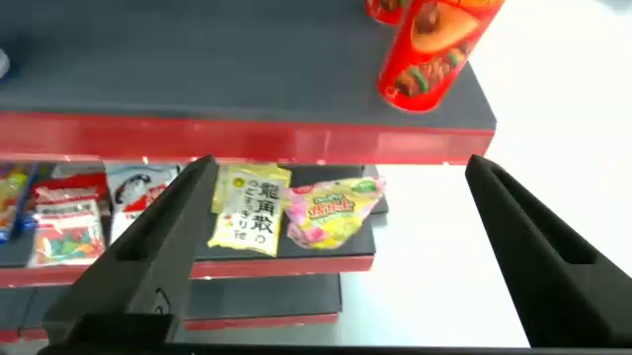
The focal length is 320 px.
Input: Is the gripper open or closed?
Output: The gripper is open, with a wide gap between its two fingers.
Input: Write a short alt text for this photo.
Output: A gripper reaches toward dark shelves with red edges that hold snack packets and red containers.
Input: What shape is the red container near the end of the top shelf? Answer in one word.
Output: Cylindrical
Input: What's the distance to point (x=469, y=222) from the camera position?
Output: Point (x=469, y=222) sits about 1.432 m away.
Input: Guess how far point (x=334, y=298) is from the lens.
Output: 1.014 m.
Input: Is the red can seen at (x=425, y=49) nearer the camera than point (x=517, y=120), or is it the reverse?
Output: The red can seen at (x=425, y=49) sits closer.
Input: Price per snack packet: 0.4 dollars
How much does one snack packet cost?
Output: 0.4 dollars
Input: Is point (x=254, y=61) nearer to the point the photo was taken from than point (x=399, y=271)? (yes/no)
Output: Yes
